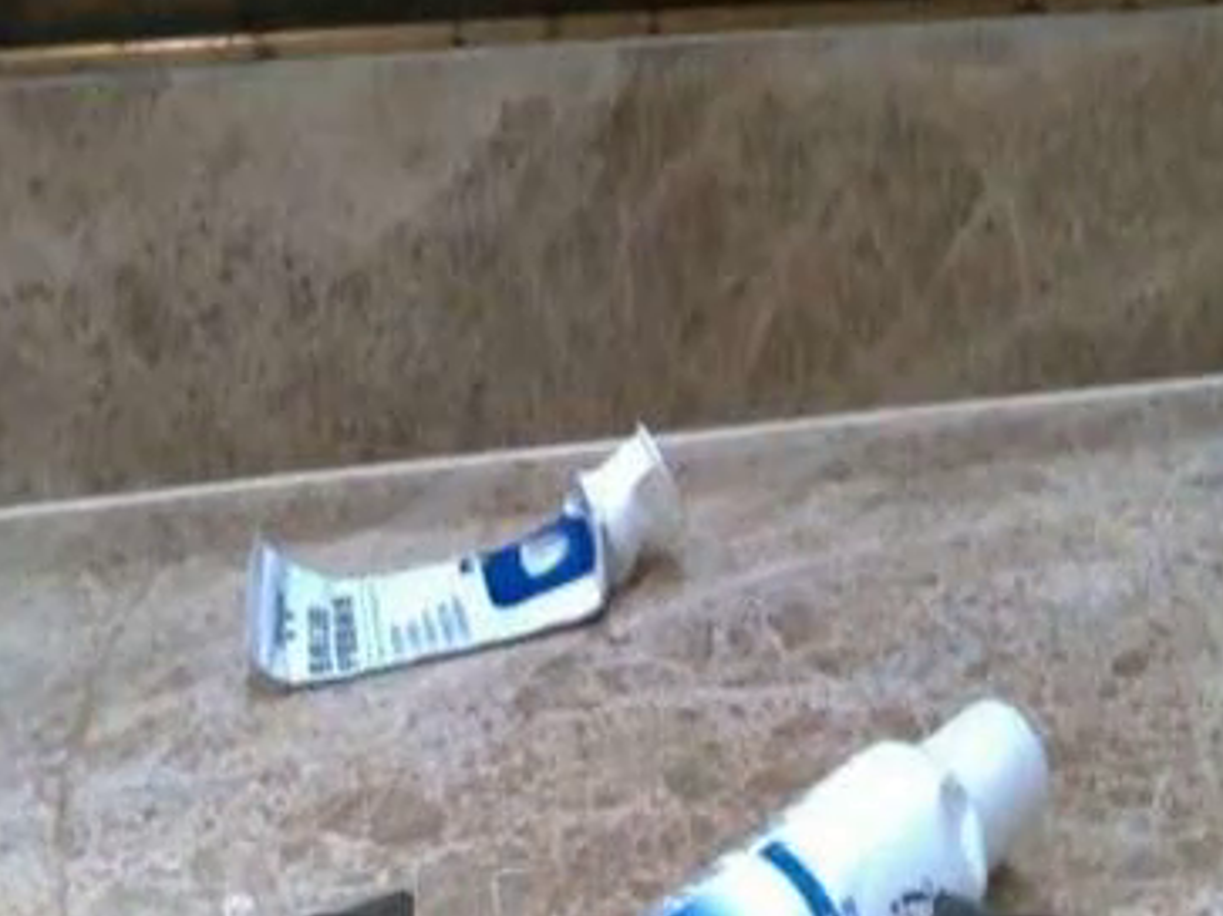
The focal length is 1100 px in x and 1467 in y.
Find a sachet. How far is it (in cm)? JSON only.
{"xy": [449, 597], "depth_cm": 37.2}
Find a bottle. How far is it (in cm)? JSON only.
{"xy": [790, 910], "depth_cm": 20.8}
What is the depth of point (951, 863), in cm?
23.2
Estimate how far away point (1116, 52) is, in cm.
44.9
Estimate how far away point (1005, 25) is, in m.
0.439
